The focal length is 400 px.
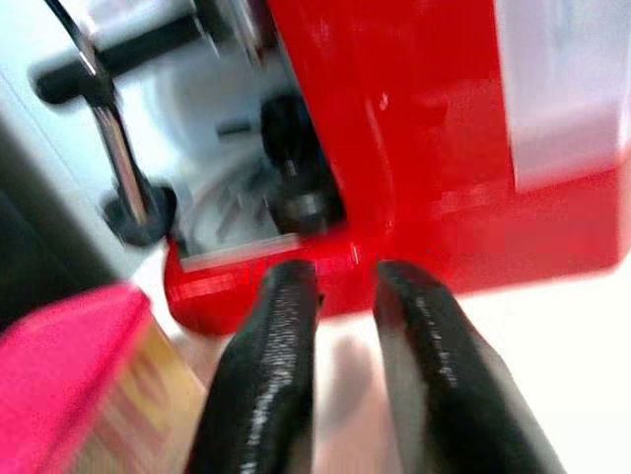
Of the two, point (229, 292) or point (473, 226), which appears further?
point (229, 292)

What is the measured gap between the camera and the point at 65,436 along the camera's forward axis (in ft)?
0.342

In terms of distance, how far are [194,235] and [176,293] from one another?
48mm

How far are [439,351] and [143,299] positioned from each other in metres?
0.122

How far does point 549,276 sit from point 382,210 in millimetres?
76

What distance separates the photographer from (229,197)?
291mm

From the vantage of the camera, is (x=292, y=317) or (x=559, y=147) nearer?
(x=292, y=317)

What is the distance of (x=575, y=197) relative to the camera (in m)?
0.145

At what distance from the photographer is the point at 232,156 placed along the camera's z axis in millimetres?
416

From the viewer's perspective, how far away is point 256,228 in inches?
9.04

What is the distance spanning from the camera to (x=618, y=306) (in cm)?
15.3

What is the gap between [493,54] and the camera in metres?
0.123

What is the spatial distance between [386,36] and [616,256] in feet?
0.418

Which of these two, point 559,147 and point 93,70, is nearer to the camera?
point 559,147

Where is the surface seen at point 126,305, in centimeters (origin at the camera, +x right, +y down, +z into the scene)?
(-6.9, 2.7, 14.7)

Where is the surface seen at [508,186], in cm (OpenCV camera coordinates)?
(7.2, -1.7, 14.5)

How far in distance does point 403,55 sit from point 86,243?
1.570 feet

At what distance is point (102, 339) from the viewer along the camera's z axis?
0.436ft

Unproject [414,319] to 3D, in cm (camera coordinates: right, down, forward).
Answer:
(1.8, 1.5, 6.9)

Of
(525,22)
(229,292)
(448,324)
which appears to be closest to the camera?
(448,324)

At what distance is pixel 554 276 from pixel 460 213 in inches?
2.00

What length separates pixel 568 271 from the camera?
16.1 cm

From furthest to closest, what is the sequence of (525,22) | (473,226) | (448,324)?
1. (473,226)
2. (525,22)
3. (448,324)
